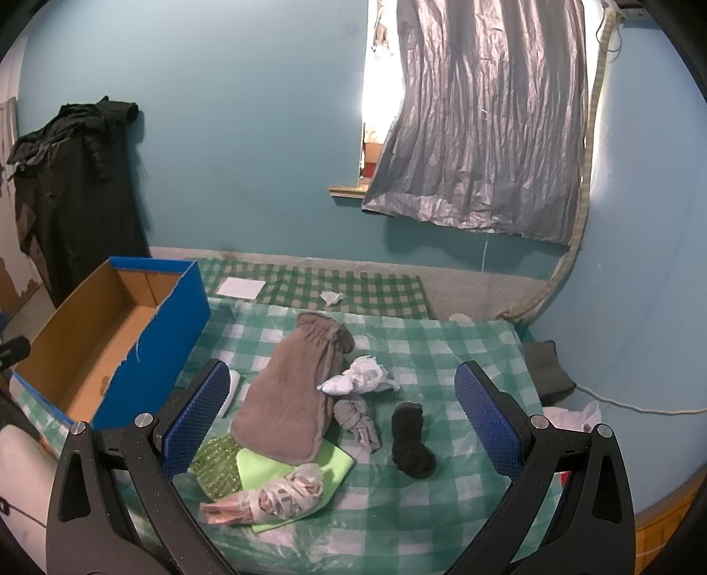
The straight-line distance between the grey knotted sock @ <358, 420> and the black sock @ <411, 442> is 6.5 cm.
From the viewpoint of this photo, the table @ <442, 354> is 40.3 cm away.
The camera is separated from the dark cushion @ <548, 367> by 91.8 cm.
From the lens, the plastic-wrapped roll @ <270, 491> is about 18.1 cm away.
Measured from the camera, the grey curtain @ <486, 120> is 73.4 cm away.
